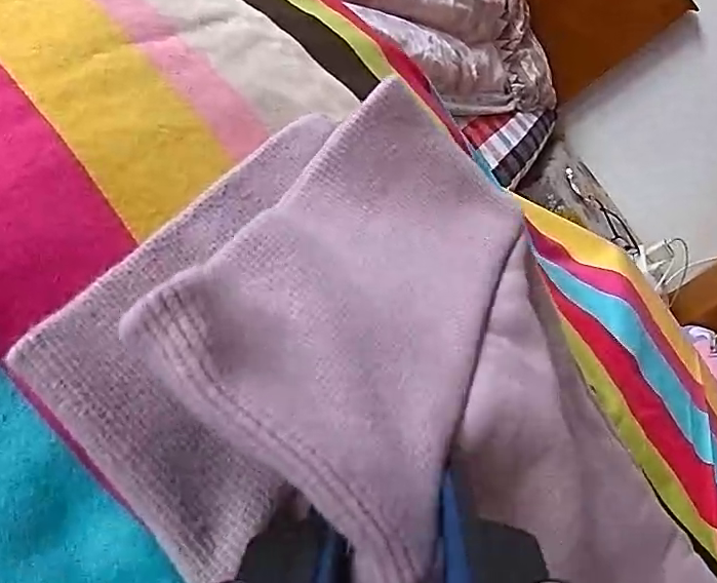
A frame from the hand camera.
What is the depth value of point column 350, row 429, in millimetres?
Roughly 117 millimetres

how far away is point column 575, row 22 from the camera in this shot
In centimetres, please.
Roughly 138.1 centimetres

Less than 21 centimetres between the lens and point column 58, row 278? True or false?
True

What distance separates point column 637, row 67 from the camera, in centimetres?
Roughly 141.6 centimetres

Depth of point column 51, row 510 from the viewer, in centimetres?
Roughly 10.5 centimetres

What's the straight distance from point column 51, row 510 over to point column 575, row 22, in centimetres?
Roughly 156.8 centimetres

